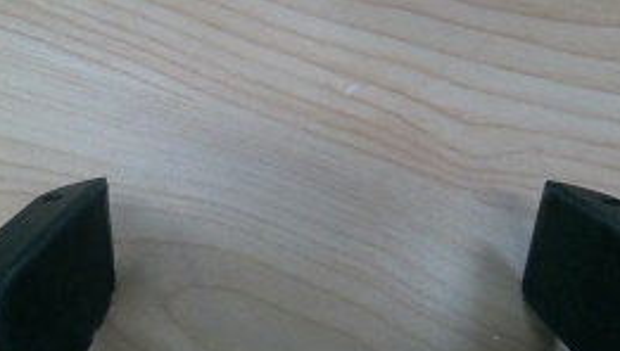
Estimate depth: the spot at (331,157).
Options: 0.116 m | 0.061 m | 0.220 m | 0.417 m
0.116 m
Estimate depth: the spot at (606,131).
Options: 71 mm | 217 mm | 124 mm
124 mm
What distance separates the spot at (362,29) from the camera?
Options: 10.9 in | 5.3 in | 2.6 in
5.3 in
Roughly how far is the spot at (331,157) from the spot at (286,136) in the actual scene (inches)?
0.4 in.
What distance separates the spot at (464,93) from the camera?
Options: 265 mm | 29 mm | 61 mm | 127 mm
127 mm
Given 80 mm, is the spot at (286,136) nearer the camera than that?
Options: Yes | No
No
